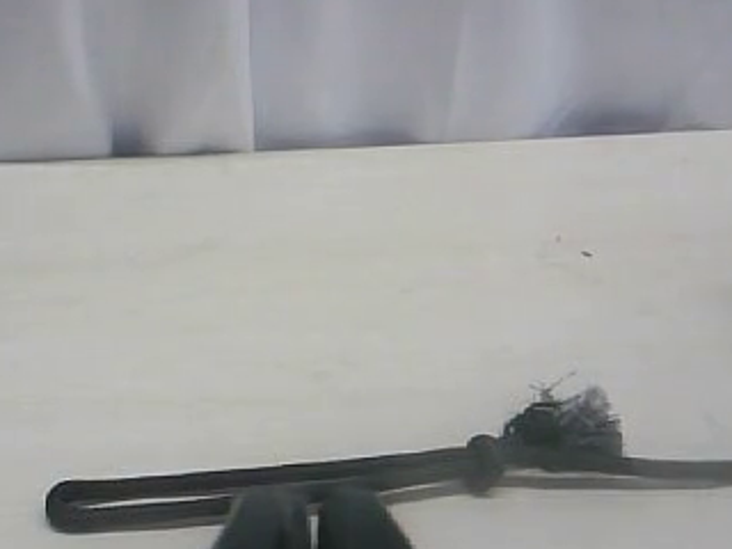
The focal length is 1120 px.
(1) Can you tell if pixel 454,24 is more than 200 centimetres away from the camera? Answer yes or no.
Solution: no
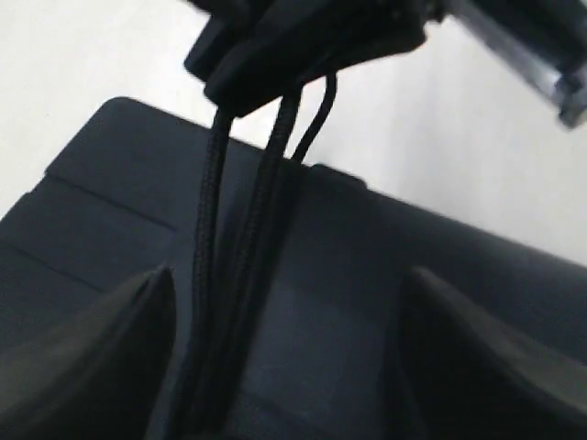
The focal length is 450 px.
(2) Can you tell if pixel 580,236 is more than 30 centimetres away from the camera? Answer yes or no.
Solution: no
